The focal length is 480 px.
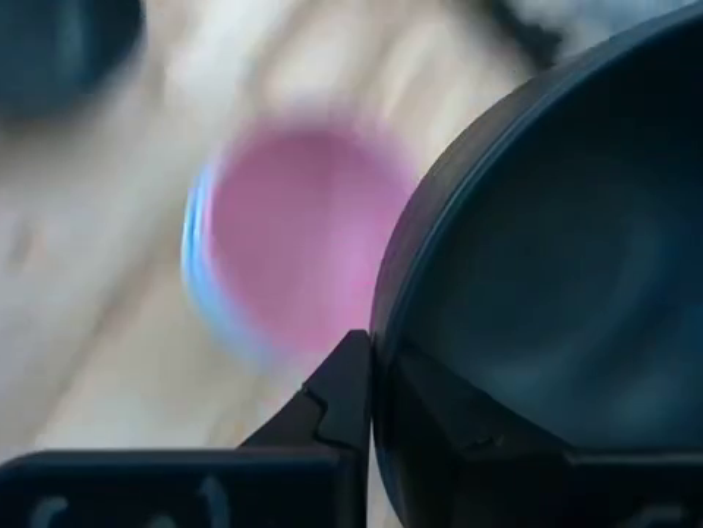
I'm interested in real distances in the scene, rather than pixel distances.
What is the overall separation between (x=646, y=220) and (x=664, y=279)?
2.0cm

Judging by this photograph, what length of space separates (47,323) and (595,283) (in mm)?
303

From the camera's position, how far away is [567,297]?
14.4 cm

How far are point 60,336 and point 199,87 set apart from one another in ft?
0.69

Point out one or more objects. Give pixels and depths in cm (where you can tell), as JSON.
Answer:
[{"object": "black bowl", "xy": [592, 251], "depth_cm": 14.1}, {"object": "blue bowl", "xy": [199, 251]}]

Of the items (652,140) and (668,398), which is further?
(668,398)

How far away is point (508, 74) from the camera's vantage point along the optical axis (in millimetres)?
576

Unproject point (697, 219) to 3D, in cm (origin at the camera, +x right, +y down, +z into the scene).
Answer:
(10.0, -1.3, 14.0)

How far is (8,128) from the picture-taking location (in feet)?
0.95

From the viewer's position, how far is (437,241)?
86 mm

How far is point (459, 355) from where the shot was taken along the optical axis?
0.14m

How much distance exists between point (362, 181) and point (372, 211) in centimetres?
2.1

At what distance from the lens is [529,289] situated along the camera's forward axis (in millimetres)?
141

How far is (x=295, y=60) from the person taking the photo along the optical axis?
416mm

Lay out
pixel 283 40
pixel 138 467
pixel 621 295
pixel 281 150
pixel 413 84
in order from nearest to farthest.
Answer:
1. pixel 138 467
2. pixel 621 295
3. pixel 281 150
4. pixel 283 40
5. pixel 413 84

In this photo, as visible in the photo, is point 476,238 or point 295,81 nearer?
point 476,238

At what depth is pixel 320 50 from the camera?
43.1cm

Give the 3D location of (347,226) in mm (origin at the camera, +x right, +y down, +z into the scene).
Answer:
(-3, -24, 309)
